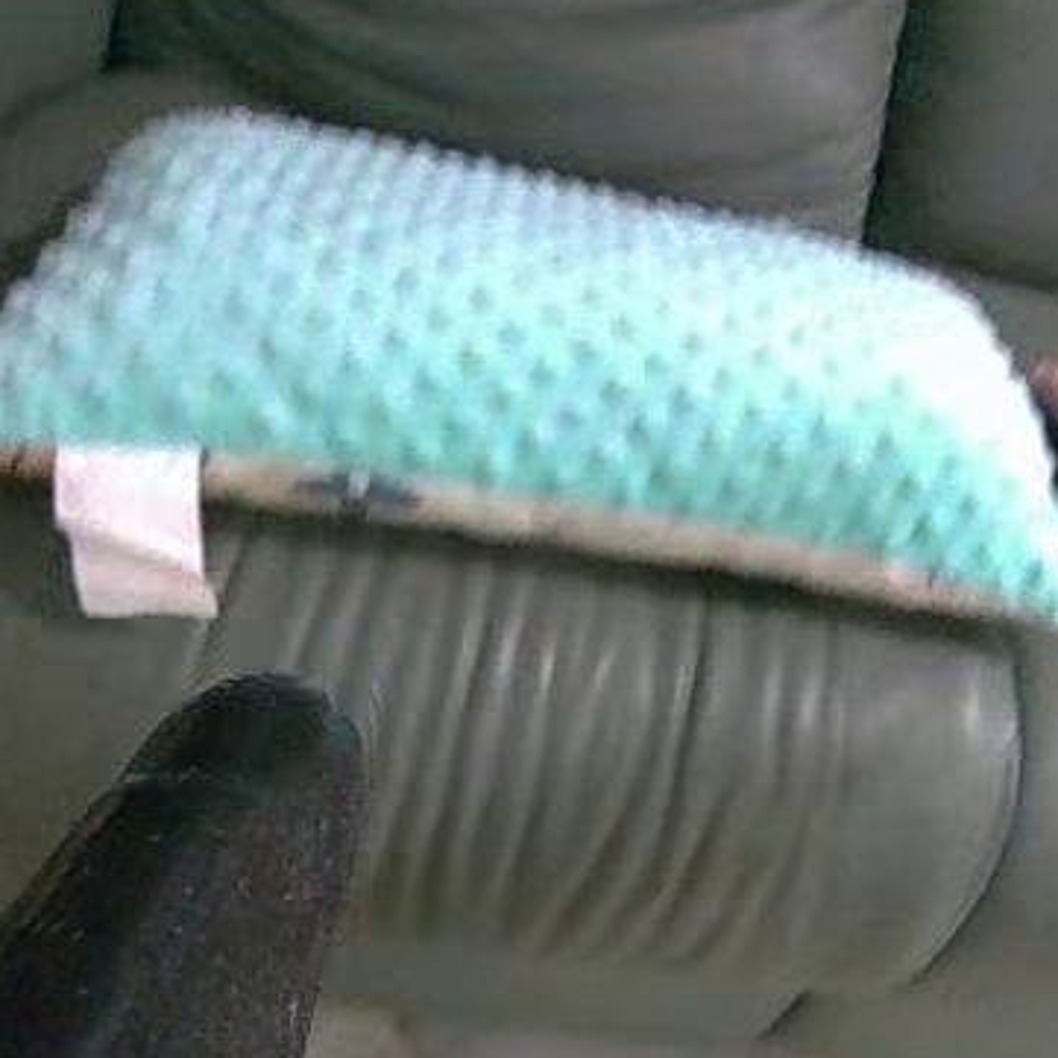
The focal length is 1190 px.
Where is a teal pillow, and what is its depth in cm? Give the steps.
Position in the image: (502, 361)
Opposite edges: (26, 275), (1043, 431)
Size in pixels = √((1043 − 26)² + (431 − 275)²) = 1029 px
True size ≈ 39.9 cm
Distance = focal length × true size ÷ size in pixels = 1190 × 39.9 ÷ 1029 = 46.1 cm
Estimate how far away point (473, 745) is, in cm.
44.4
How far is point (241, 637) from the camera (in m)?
0.42
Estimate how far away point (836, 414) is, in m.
0.45
